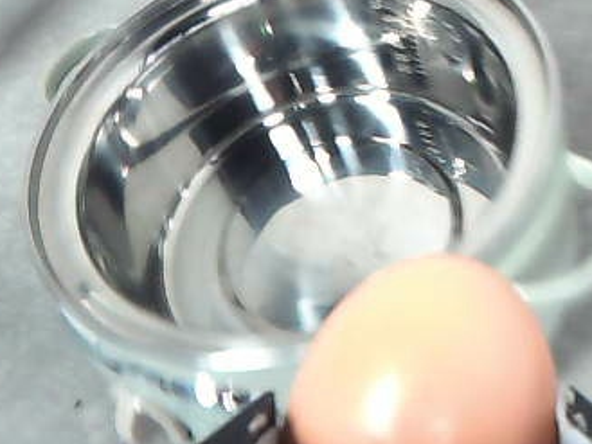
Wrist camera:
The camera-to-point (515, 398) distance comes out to 4.2 inches.
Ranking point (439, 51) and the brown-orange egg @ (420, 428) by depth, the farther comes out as point (439, 51).
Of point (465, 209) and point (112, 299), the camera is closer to point (112, 299).
